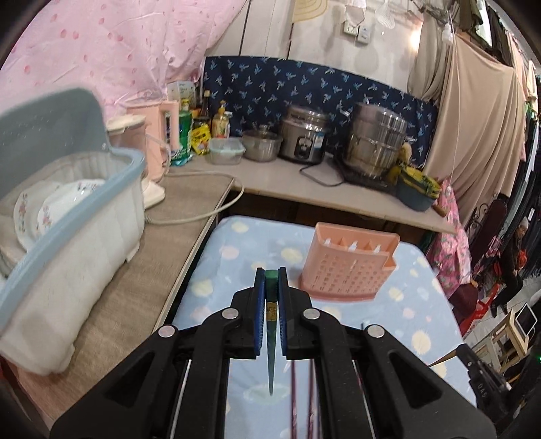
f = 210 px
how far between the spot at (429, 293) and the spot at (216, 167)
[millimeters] 858 millimeters.
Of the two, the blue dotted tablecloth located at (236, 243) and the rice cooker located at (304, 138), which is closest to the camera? The blue dotted tablecloth.
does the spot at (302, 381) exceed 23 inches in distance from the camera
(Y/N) N.
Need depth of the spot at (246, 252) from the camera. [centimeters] 49.4 centimeters.
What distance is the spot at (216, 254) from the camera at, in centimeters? 47.0 centimeters.
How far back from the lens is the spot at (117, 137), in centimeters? 34.1 centimeters.
